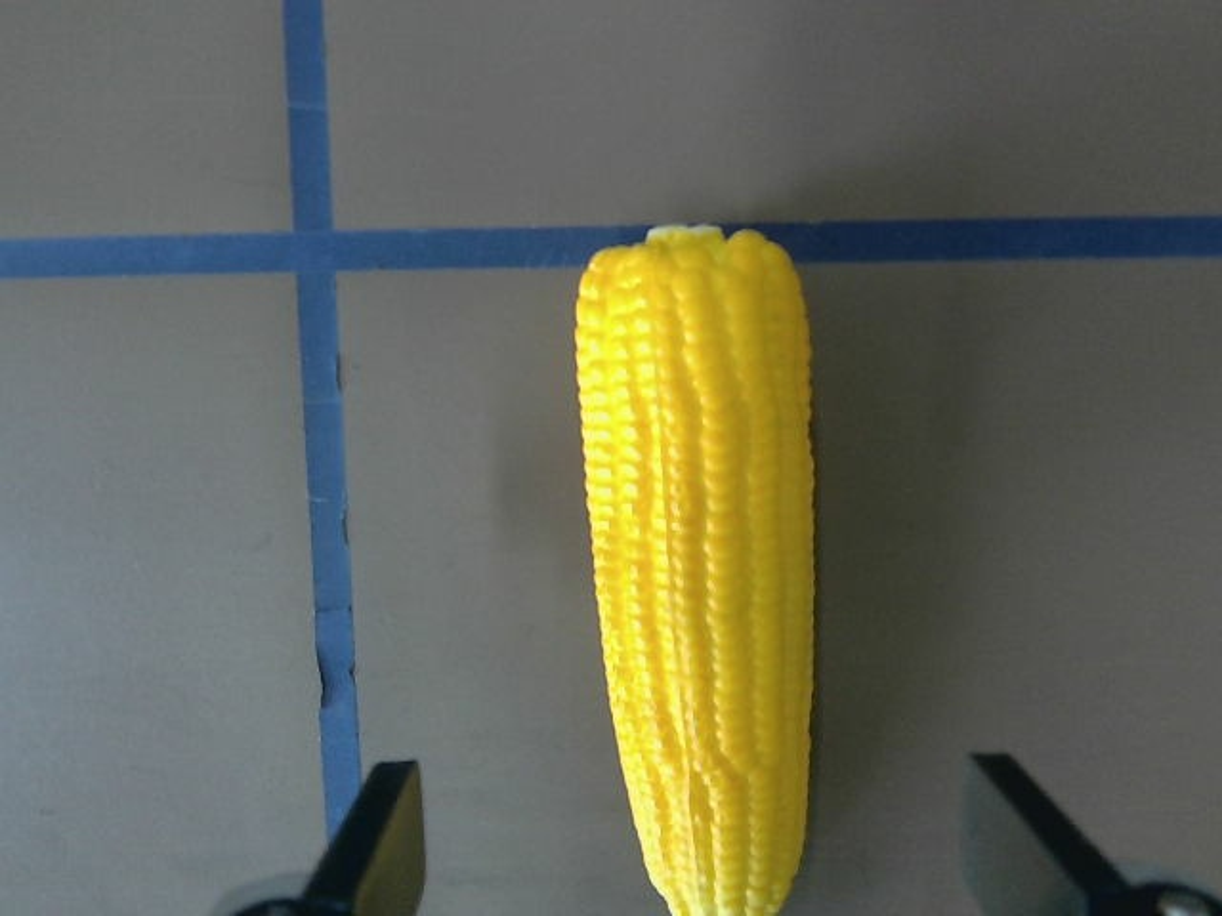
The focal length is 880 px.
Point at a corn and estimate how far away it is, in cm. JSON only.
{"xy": [694, 338], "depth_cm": 17.9}
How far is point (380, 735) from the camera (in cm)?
24.3
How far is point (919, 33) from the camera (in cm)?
21.5
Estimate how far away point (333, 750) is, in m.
0.244
